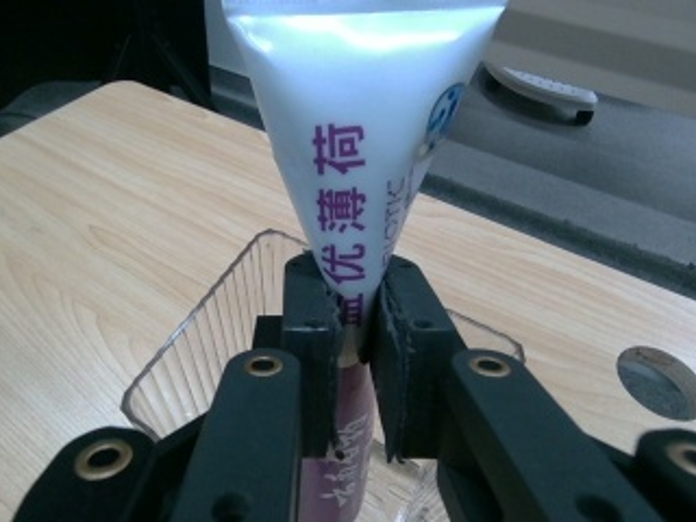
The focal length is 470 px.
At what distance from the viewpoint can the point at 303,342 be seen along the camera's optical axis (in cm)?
7.5

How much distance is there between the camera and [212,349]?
0.183m

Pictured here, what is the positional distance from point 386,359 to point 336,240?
0.024 meters

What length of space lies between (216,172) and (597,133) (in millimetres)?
1601

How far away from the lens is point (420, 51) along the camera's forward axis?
63 mm

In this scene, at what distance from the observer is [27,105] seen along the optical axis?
53.95 inches

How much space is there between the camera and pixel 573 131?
164.3 cm

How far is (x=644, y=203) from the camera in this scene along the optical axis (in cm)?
140.8

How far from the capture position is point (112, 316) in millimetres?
292

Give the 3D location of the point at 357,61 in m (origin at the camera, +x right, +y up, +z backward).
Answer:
(0.001, 0.026, -0.062)

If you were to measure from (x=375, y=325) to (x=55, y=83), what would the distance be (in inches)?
67.42

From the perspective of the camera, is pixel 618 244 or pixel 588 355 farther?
pixel 618 244

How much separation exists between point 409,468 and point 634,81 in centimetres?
117.4

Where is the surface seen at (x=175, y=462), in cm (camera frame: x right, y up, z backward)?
(-2.3, -2.7, -6.1)

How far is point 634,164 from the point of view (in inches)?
60.62

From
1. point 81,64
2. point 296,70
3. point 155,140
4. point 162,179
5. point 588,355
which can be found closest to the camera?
point 296,70

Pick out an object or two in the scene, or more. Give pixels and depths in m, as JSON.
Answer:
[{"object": "tube", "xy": [357, 164], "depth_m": 0.070}]

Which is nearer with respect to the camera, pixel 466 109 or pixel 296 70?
pixel 296 70
